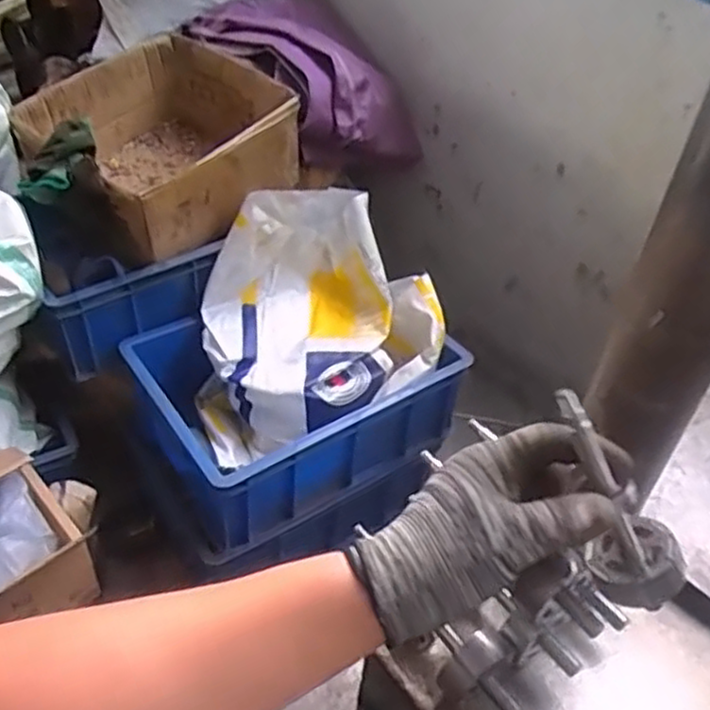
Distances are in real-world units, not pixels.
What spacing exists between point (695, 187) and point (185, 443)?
64.2cm

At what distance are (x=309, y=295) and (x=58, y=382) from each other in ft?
1.372

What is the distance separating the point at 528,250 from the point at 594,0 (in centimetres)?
40.6

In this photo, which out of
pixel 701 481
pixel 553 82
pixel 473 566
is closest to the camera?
pixel 473 566

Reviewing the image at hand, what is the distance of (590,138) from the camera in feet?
3.581

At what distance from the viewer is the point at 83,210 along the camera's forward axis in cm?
93.0

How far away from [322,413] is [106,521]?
1.191 feet

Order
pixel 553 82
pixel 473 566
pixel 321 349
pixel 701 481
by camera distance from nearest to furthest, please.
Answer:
1. pixel 473 566
2. pixel 701 481
3. pixel 321 349
4. pixel 553 82

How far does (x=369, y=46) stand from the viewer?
1.277 meters

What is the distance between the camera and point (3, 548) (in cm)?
70.5

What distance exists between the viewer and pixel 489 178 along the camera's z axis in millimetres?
1265

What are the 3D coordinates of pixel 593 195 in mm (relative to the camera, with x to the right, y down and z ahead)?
(367, -247, 1141)

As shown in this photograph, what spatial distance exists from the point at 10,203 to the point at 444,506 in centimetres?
70.5

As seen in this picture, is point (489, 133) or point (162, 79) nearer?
point (162, 79)

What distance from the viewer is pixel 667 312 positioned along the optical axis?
0.422 metres

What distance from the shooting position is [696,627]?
1.822 ft

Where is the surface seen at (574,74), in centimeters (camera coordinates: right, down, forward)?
(32.5, -41.7, 108.5)

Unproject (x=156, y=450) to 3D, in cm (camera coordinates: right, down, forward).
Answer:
(-29.4, 14.1, 106.4)

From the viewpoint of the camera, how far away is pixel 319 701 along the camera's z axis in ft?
2.996

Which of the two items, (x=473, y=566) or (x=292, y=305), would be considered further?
(x=292, y=305)

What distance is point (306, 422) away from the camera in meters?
0.939

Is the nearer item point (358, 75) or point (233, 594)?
point (233, 594)

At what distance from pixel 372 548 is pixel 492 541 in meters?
0.066
